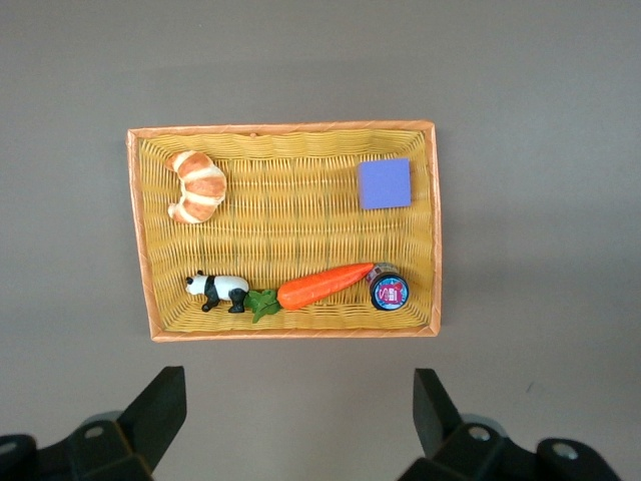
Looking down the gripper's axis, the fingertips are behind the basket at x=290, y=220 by 40.6 cm.
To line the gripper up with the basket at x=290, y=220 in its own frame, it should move 3.8 cm to the left and 6.1 cm up.
